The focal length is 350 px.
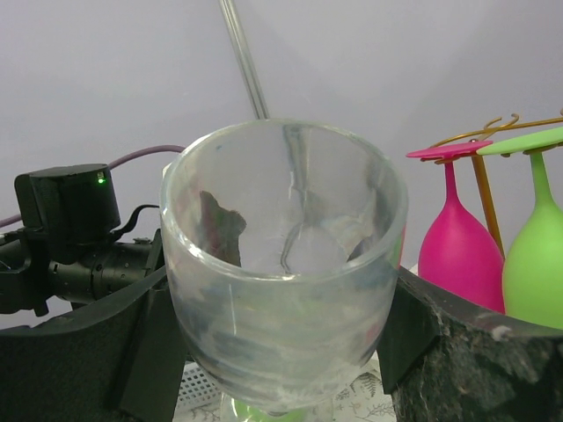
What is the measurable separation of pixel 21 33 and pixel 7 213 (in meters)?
0.386

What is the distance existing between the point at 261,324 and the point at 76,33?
94.4 cm

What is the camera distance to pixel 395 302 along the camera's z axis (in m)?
0.108

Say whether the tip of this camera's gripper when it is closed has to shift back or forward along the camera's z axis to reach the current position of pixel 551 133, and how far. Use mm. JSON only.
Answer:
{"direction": "forward", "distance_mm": 88}

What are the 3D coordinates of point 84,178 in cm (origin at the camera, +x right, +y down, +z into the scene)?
(-15.2, -2.8, 26.0)

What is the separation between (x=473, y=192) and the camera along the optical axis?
0.691 m

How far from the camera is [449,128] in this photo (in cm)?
67.6

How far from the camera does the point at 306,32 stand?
32.16 inches

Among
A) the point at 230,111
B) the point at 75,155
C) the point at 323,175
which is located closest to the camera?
the point at 323,175

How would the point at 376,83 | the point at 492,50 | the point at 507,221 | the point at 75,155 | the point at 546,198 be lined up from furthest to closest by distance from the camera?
the point at 75,155 > the point at 376,83 > the point at 507,221 > the point at 492,50 > the point at 546,198

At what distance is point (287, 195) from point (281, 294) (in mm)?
51

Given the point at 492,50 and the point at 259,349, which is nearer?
the point at 259,349

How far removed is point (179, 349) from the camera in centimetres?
12.0

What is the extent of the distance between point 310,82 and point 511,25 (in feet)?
1.439

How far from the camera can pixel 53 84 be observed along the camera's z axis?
75.8 cm

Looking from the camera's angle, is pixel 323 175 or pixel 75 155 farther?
pixel 75 155

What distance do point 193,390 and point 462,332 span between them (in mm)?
597

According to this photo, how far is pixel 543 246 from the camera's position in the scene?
0.253 m

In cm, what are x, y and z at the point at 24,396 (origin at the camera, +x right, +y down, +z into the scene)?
(-4.1, 2.9, 5.4)

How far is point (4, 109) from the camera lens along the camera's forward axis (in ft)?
2.377

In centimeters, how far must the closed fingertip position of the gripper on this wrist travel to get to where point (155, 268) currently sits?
12.9

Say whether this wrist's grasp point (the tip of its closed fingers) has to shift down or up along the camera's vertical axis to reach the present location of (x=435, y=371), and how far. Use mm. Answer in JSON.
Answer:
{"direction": "down", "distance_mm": 18}

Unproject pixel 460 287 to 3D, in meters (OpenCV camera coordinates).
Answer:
(0.161, 0.067, 0.312)

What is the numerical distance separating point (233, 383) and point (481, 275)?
0.291m

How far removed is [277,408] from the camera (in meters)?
0.093

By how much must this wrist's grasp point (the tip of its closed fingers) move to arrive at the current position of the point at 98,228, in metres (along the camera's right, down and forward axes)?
(-0.148, -0.008, 0.125)

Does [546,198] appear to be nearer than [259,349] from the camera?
No
